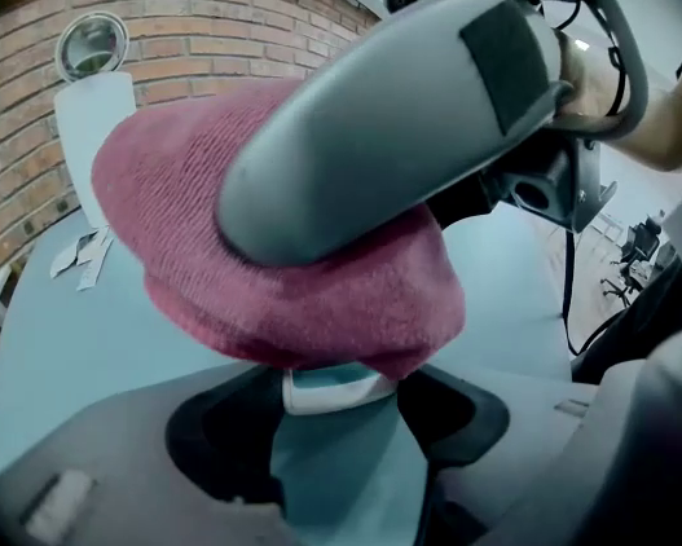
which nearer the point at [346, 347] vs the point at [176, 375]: The point at [346, 347]
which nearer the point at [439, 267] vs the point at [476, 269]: The point at [439, 267]
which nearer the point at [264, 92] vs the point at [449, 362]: The point at [264, 92]
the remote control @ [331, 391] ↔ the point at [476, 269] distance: 176mm
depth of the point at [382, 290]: 62mm
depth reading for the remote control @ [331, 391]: 81mm
